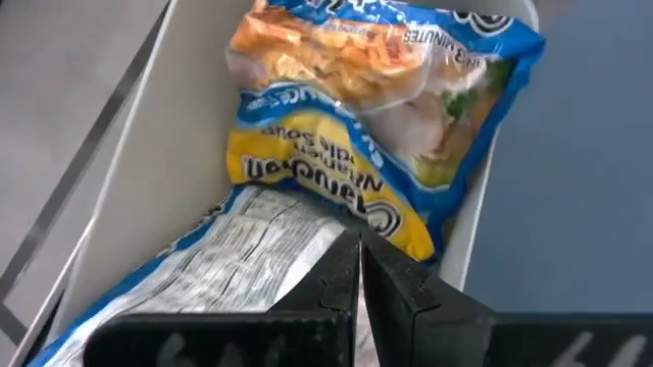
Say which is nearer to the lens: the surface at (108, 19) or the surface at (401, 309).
surface at (401, 309)

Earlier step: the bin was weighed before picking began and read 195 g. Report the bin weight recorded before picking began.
195 g

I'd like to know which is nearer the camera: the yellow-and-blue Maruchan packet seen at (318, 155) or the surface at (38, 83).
yellow-and-blue Maruchan packet seen at (318, 155)

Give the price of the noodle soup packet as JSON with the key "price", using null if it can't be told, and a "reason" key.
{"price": null, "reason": "The photo doesn't show what the packet cost, so I can't tell."}

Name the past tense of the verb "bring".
Brought

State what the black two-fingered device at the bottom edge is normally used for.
It is a gripper used for grasping and holding objects.

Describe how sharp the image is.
Slightly blurry and soft

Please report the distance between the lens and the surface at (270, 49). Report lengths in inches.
4.6

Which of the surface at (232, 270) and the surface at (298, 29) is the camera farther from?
surface at (232, 270)

